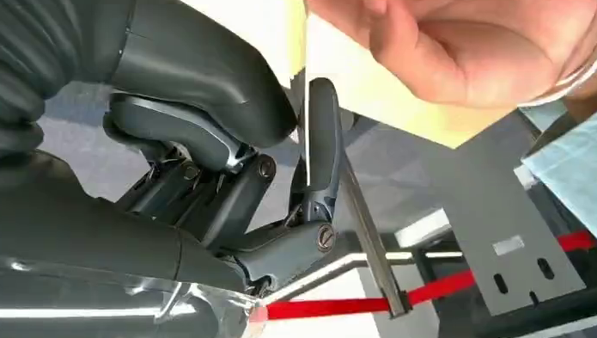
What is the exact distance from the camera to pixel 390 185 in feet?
8.191

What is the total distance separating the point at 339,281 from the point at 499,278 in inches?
83.30

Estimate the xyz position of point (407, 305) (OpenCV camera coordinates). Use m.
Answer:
(0.361, 0.452, 1.239)

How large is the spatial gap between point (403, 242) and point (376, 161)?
1618 millimetres

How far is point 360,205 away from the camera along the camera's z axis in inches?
55.51

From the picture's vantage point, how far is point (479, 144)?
102.7 cm

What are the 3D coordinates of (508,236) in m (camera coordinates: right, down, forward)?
(0.507, 0.162, 0.900)

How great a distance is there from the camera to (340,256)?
2.995 metres

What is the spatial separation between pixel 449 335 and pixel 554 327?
23.5 cm

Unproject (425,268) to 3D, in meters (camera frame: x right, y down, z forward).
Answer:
(1.210, 0.948, 3.557)

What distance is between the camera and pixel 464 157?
3.379ft

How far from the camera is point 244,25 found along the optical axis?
25.2 centimetres

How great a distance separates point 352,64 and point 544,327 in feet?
2.485

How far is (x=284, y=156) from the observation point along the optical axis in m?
1.845

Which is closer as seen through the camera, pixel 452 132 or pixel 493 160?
pixel 452 132

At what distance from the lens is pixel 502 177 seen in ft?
3.156

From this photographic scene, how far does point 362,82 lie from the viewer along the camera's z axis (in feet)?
1.225

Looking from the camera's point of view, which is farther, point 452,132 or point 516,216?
point 516,216

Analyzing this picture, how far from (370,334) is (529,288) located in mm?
2054

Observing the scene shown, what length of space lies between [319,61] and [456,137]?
0.996ft
